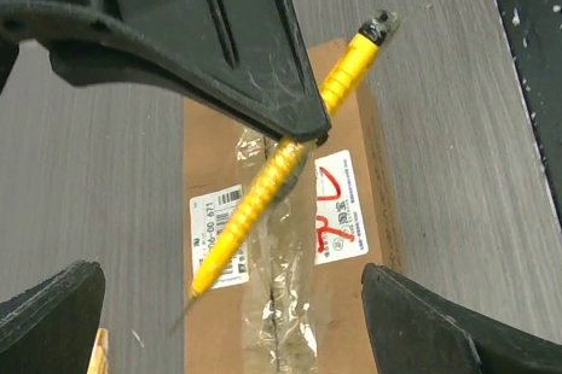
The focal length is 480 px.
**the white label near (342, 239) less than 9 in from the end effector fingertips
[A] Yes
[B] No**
[A]

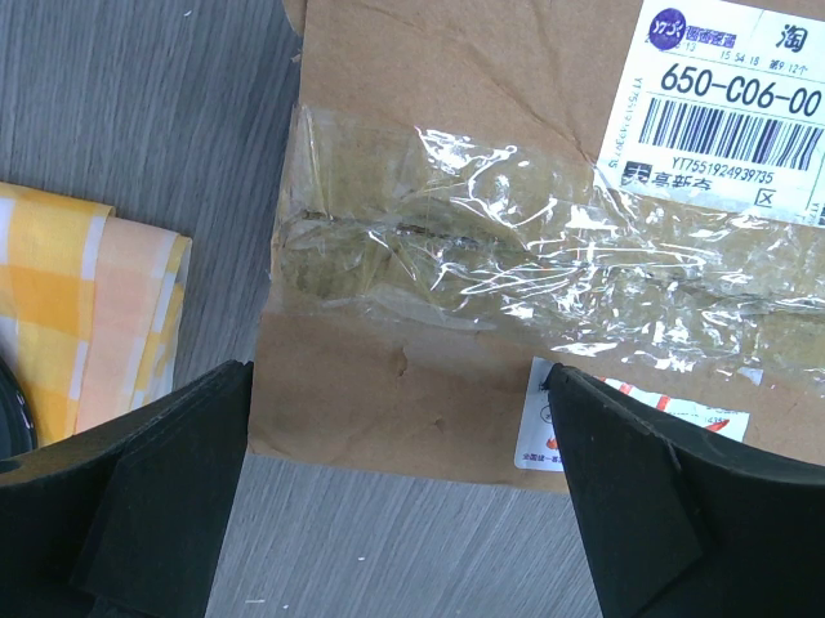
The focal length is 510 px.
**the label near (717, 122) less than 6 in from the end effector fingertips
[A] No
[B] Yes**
[B]

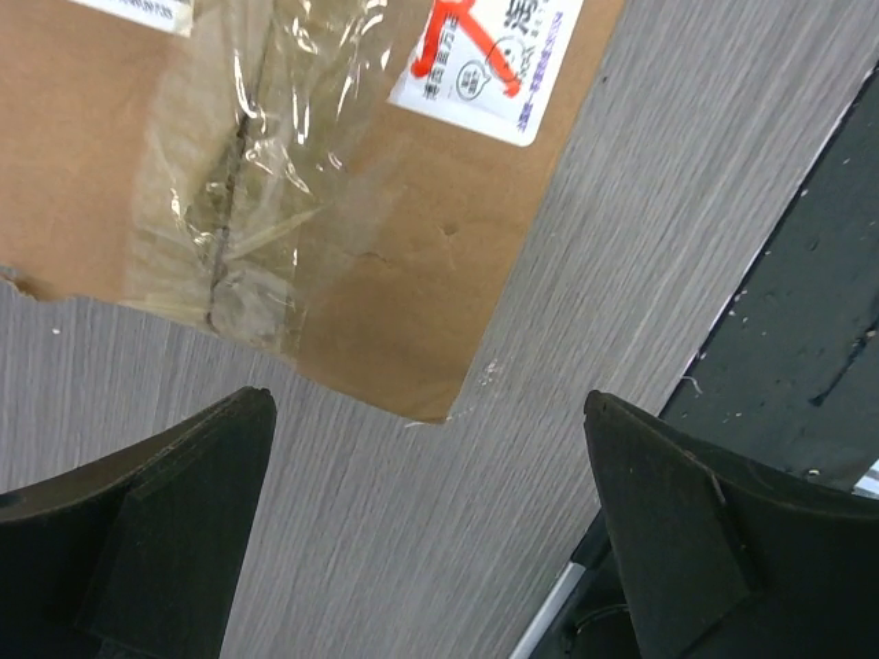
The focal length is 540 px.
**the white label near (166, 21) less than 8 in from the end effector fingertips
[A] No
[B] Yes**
[B]

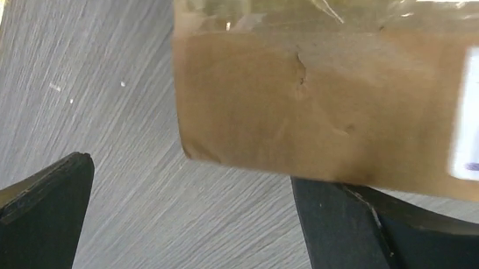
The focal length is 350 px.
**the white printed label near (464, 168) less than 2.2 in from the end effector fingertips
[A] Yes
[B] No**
[B]

